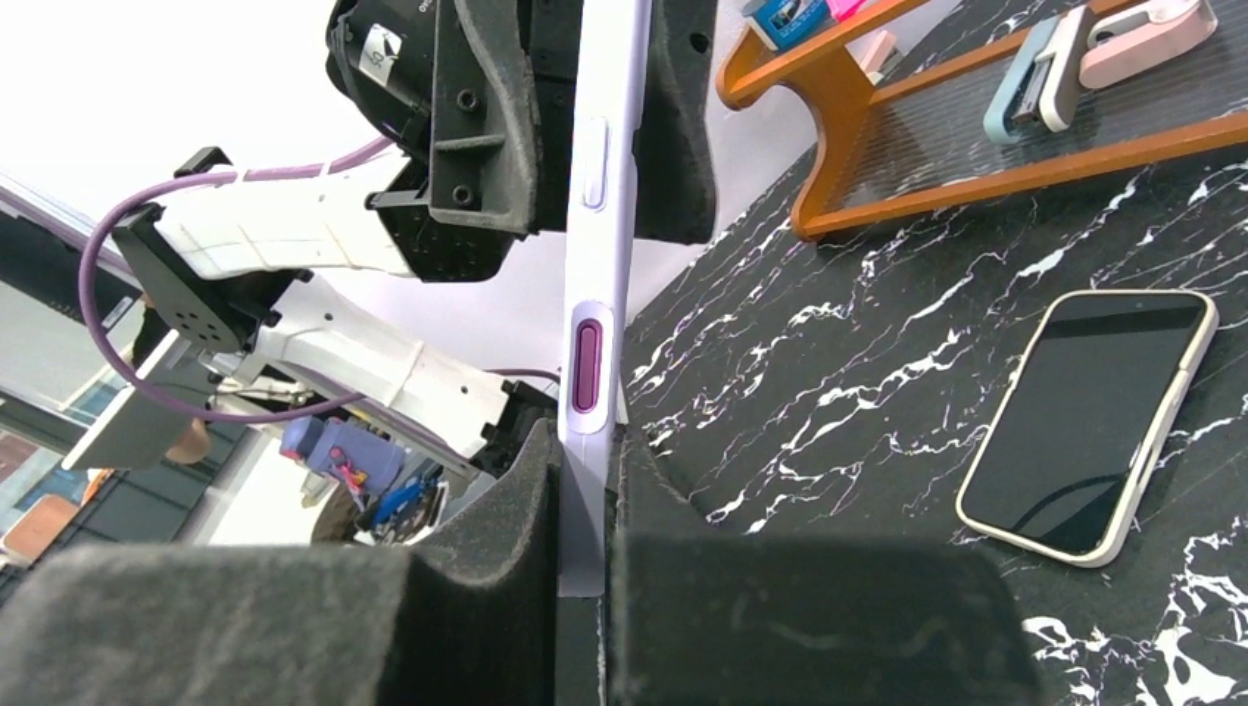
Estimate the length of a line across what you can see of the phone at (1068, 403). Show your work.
Actual size ≈ 8.0 cm
Edge pixels: (1012, 379), (1161, 443)
Apparent size = √((1161 - 1012)² + (443 - 379)²) = 162 px
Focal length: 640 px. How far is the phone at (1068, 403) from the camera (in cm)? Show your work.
Depth = focal length · actual size / apparent size = 640 · 8.0 / 162 = 31.6 cm
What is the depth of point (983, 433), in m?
0.37
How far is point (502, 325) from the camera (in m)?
0.83
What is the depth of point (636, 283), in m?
0.82
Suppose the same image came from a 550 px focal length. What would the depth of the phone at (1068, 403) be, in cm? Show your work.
Depth = focal length · actual size / apparent size = 550 · 8.0 / 162 = 27.2 cm
